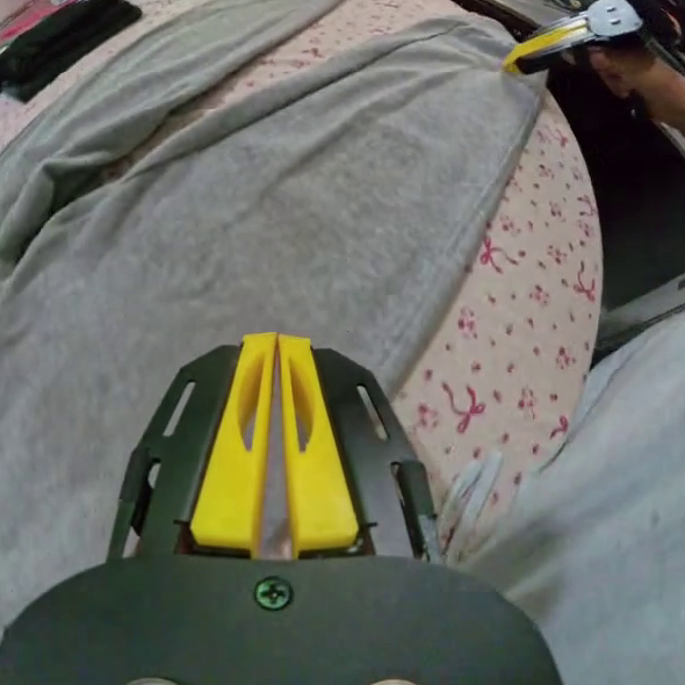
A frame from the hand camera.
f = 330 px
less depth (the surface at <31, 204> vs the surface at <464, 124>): The surface at <31, 204>.
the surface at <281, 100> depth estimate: 28.4 cm.
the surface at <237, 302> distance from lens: 22.9 cm.
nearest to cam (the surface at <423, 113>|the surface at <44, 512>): The surface at <44, 512>.
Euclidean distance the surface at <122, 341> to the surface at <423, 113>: 36.5 cm.
